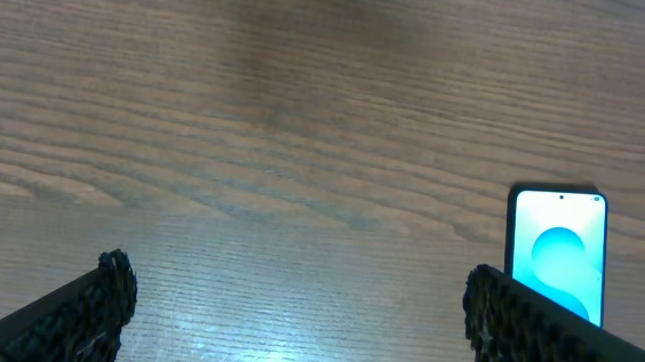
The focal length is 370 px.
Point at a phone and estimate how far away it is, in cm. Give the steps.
Position in the image: (557, 212)
Opposite edges: (506, 251), (605, 256)
Span in the image = sqrt((605 - 506)^2 + (256 - 251)^2) = 99 px
True span ≈ 7.7 cm
Depth = focal length * true span / span in the image = 370 * 7.7 / 99 = 28.8 cm
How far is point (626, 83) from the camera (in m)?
0.294
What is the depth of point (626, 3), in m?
0.295
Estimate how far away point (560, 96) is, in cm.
28.9
